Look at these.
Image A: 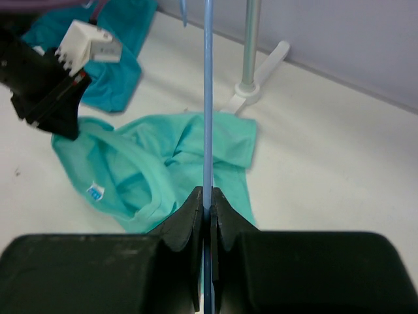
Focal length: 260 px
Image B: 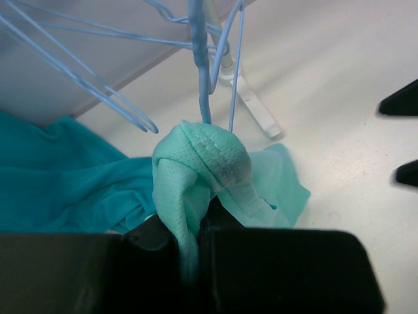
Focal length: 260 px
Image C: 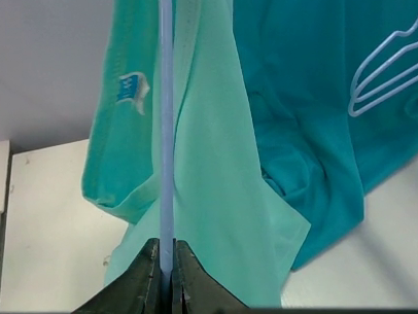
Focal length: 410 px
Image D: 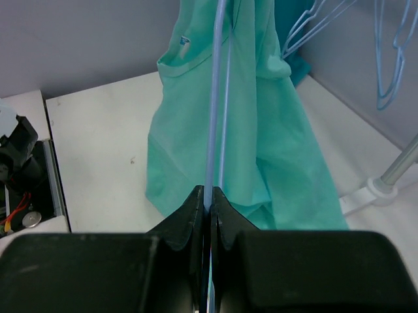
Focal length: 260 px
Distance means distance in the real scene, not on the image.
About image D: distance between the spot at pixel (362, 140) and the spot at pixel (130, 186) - 538 millimetres
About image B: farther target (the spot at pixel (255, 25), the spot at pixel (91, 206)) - The spot at pixel (255, 25)
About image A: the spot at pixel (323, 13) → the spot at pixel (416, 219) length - 440 millimetres
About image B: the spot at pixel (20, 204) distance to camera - 405 millimetres
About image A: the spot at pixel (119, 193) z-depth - 432 millimetres
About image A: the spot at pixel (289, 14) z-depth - 581 millimetres
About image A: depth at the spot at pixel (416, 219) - 446 millimetres
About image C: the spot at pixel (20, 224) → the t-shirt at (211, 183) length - 453 millimetres
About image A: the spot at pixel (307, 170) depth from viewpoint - 495 millimetres
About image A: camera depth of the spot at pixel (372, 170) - 493 millimetres
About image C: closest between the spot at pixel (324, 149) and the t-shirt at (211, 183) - The t-shirt at (211, 183)
